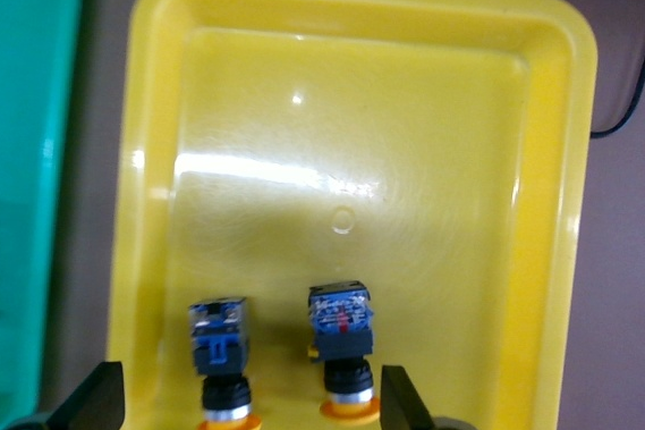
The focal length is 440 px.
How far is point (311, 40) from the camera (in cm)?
27.1
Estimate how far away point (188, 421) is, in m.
0.28
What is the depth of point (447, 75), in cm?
27.2
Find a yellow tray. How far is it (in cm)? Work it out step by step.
Location: (329, 128)
Opposite edges: (117, 222), (573, 258)
Apparent size = √((573 − 117)² + (258 − 222)²) = 457 px
Physical size ≈ 26.4 cm
Depth = focal length × physical size ÷ apparent size = 440 × 26.4 ÷ 457 = 25.4 cm
